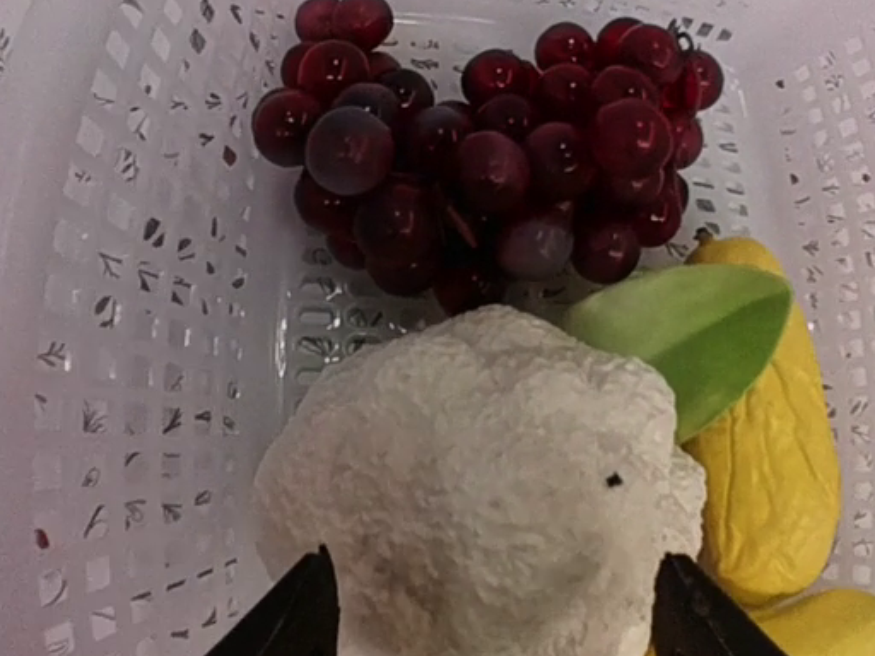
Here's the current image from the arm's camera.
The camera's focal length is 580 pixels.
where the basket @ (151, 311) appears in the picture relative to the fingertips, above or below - above
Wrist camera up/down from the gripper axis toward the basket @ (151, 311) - up
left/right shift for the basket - 77 mm to the left
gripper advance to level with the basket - 39 mm
